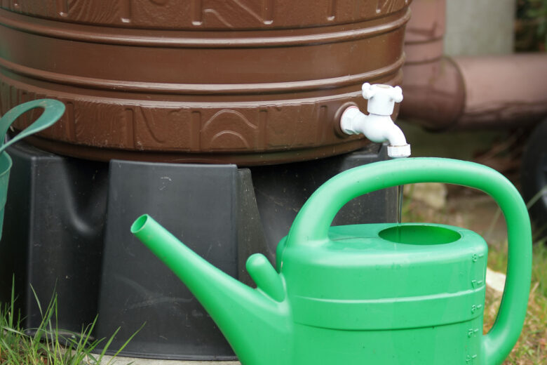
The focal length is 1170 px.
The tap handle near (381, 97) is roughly 5 cm across.
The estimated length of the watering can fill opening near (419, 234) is 10 cm.
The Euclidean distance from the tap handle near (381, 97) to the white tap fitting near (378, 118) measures 3 cm.
